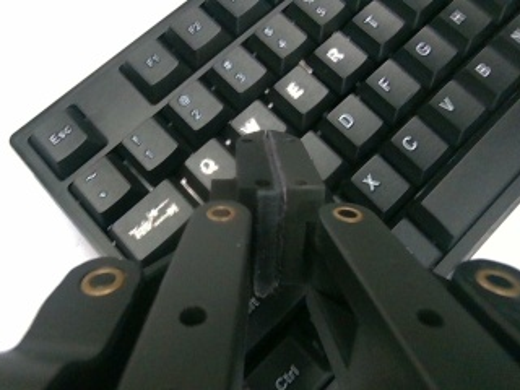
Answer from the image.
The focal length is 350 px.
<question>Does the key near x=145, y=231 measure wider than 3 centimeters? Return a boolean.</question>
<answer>false</answer>
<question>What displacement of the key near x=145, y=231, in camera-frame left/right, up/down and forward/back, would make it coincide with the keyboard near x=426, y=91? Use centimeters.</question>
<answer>right 9 centimeters; up 4 centimeters; forward 1 centimeter</answer>
